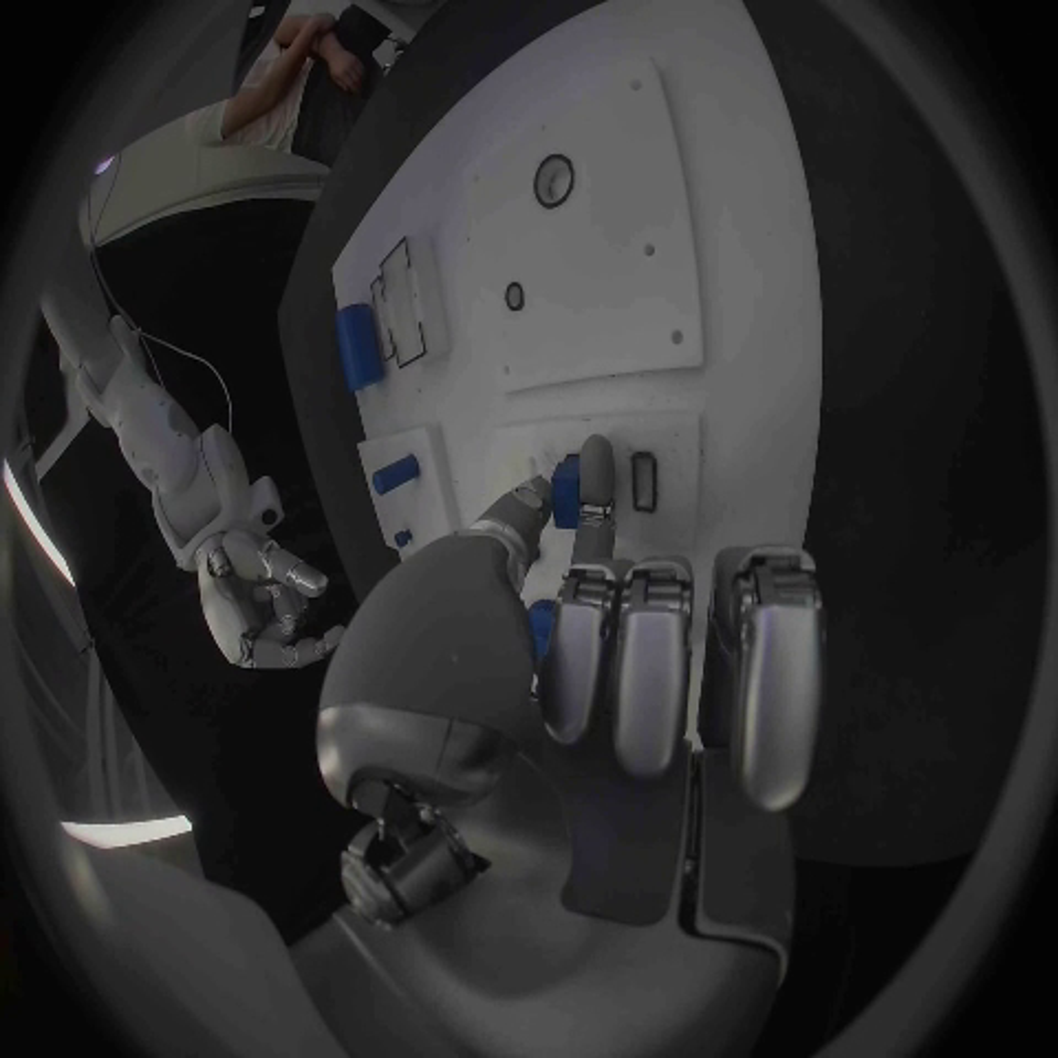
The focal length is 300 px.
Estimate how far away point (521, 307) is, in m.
0.135
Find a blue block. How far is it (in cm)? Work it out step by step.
Position in the image: (358, 342)
Edges: (350, 307), (367, 387)
Apparent size = sqrt((367 - 350)^2 + (387 - 307)^2) = 82 px
Actual size: about 5.9 cm
Depth = focal length * actual size / apparent size = 300 * 5.9 / 82 = 21.6 cm
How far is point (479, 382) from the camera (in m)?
0.179
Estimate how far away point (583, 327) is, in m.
0.123
